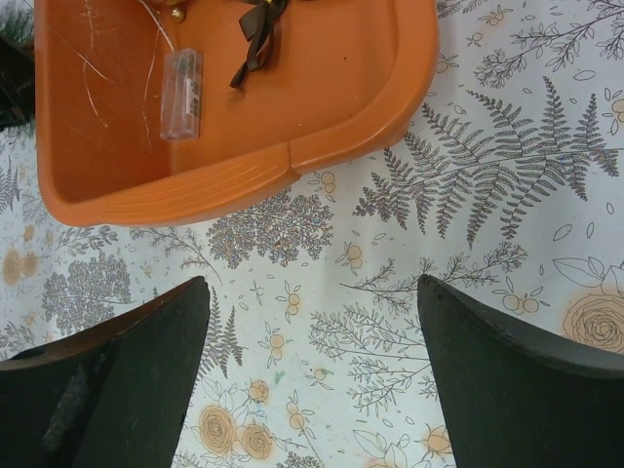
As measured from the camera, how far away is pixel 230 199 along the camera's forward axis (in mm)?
190

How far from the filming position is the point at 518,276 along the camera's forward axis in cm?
22.8

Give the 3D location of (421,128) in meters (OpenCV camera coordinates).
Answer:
(0.072, -0.075, 0.260)

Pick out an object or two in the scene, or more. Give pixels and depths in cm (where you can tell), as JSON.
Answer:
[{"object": "wire string", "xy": [182, 93]}, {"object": "orange tray", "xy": [293, 97], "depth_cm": 29.9}]

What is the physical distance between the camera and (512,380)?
0.256 ft

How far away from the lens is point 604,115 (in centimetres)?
21.4

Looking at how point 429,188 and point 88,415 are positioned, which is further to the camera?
point 429,188

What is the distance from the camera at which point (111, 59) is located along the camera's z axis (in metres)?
0.319

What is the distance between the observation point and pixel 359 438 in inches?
10.42

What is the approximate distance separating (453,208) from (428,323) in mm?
129

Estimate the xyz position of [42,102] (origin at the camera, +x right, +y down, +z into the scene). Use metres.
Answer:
(-0.200, -0.099, 0.276)

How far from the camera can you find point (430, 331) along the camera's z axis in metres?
0.135

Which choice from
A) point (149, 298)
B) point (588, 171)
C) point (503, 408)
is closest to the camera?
point (503, 408)

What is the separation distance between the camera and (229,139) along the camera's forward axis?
0.325 m

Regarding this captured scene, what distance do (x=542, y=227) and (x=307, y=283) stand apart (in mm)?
161

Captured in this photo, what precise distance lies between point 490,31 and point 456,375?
231 millimetres

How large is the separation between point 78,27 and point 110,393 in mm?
334

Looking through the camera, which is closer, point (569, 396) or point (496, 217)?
point (569, 396)
